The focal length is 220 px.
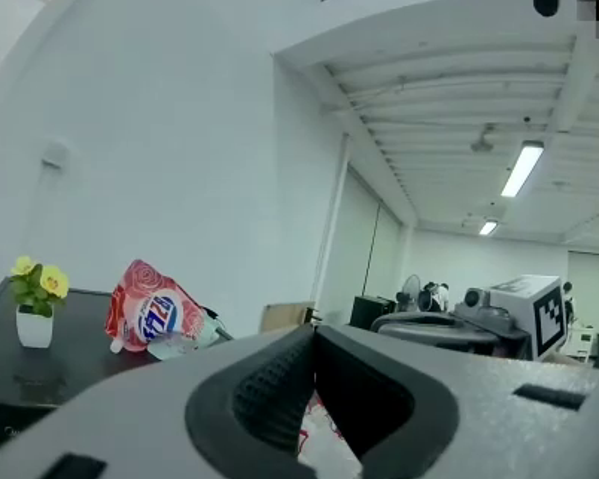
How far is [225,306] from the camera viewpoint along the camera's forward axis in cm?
130.6

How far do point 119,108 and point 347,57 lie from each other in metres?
1.570

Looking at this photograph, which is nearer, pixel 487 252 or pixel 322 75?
pixel 322 75

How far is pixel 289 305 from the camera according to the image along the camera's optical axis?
1.768 meters

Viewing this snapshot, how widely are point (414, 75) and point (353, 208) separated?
1.718 metres

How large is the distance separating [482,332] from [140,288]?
58.2 centimetres

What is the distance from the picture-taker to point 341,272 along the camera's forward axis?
2.783 m

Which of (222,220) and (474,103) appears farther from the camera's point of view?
(474,103)

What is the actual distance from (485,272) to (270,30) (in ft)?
17.939

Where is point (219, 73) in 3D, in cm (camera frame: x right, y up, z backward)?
(-44.5, 88.8, -99.9)

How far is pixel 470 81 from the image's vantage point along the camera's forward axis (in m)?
1.179

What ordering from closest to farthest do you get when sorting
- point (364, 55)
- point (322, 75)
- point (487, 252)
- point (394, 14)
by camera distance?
point (394, 14) < point (364, 55) < point (322, 75) < point (487, 252)

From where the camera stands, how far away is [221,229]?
47.79 inches

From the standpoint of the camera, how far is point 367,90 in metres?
1.680

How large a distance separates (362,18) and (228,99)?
0.861m

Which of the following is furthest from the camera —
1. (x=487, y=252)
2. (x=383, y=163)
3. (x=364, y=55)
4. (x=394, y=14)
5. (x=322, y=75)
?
(x=487, y=252)

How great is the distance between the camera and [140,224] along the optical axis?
876 millimetres

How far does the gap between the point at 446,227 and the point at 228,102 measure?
5.213 metres

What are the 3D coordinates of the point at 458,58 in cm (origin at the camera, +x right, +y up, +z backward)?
(108.6, 121.2, -104.2)

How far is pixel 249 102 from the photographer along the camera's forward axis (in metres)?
1.192

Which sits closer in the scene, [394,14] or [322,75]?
[394,14]

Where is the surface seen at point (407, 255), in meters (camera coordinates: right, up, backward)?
(2.468, -0.408, -4.858)

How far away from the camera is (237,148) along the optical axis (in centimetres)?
120.0
